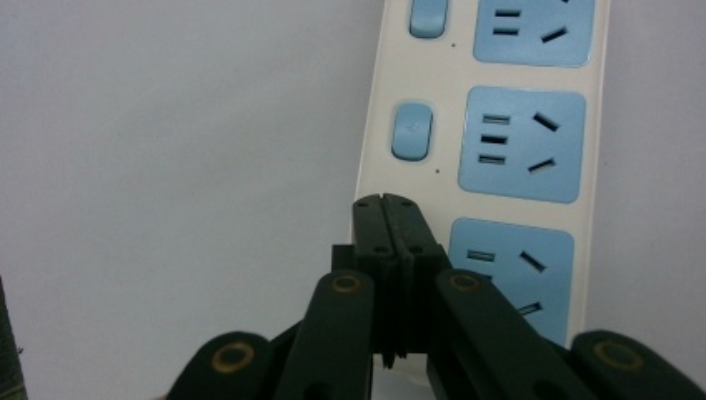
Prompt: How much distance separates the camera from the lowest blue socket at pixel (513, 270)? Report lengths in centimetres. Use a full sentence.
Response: In this image, the depth of the lowest blue socket at pixel (513, 270) is roughly 10.5 cm.

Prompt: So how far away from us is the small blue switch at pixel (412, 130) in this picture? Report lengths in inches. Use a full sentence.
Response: The small blue switch at pixel (412, 130) has a depth from the camera of 4.5 in.

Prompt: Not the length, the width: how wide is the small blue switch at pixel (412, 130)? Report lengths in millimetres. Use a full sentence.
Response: Edge to edge, the small blue switch at pixel (412, 130) spans 11 mm.

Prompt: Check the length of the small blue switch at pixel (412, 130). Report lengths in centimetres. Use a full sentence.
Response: At its longest, the small blue switch at pixel (412, 130) measures roughly 1.9 cm.

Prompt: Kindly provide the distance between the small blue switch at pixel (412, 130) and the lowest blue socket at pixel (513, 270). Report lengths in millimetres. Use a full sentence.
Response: The distance from the small blue switch at pixel (412, 130) to the lowest blue socket at pixel (513, 270) is 52 mm.

